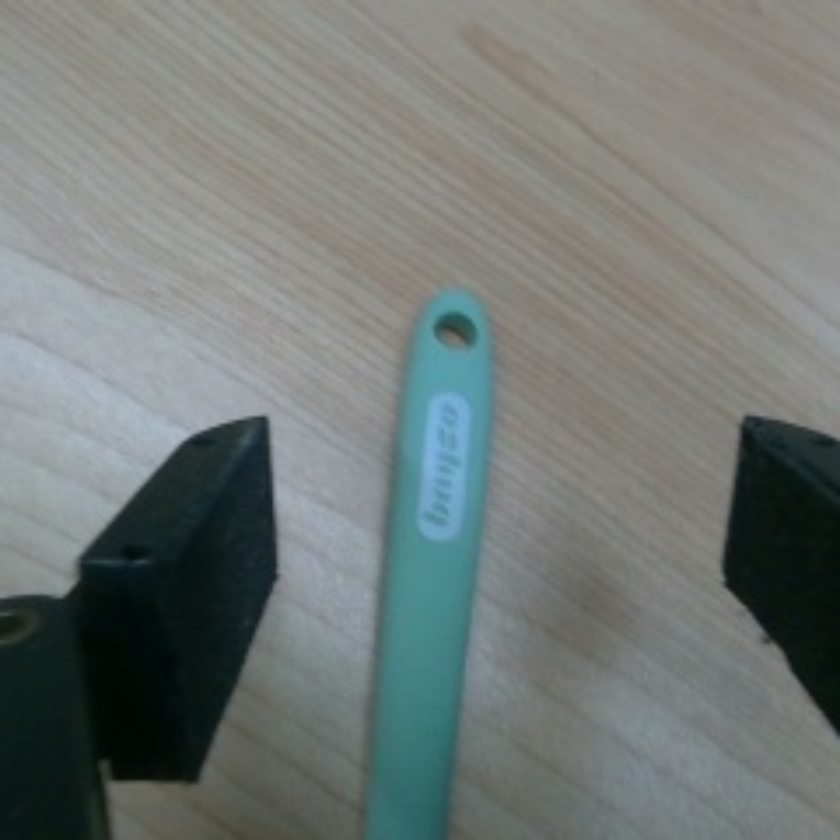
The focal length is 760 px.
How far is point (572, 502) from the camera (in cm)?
13.0
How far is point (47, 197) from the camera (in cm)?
13.2
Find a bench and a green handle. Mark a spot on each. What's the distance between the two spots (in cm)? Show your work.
Bench: at (789, 211), depth ≈ 16.2 cm
Green handle: at (435, 579), depth ≈ 11.6 cm
Offset in the image plane ≈ 10.2 cm
Depth offset = 16.2 − 11.6 = 4.6 cm
Total distance = √(offset in the image plane² + depth offset²) = √(10.2² + 4.6²) = 11.2 cm
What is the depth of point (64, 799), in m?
0.046
